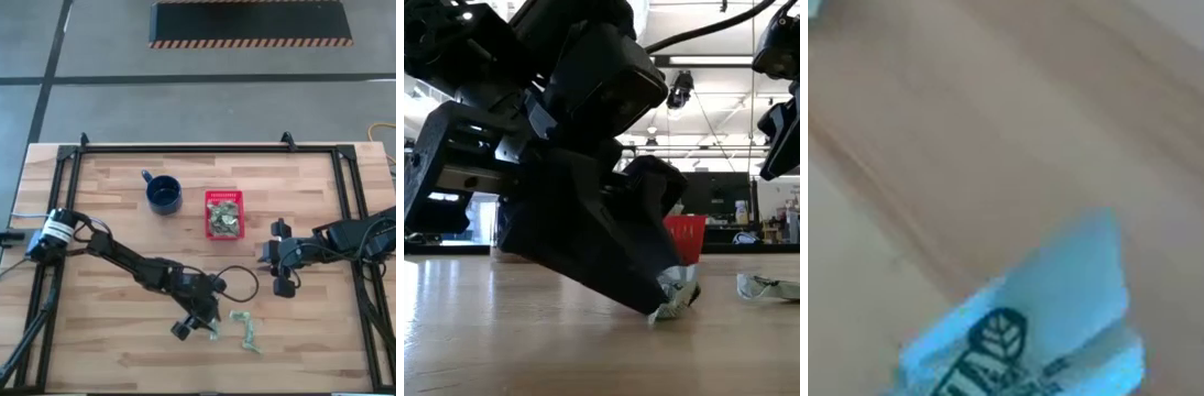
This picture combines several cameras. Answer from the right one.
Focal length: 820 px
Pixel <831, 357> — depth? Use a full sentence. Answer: Pixel <831, 357> lies at roughly 11.3 cm from the camera.
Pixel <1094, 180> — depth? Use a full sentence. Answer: Pixel <1094, 180> lies at roughly 14.1 cm from the camera.
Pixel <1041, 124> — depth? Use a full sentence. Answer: Pixel <1041, 124> lies at roughly 14.6 cm from the camera.
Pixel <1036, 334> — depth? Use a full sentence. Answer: Pixel <1036, 334> lies at roughly 11.0 cm from the camera.
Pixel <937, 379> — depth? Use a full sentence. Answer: Pixel <937, 379> lies at roughly 10.3 cm from the camera.
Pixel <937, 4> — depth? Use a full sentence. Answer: Pixel <937, 4> lies at roughly 15.9 cm from the camera.
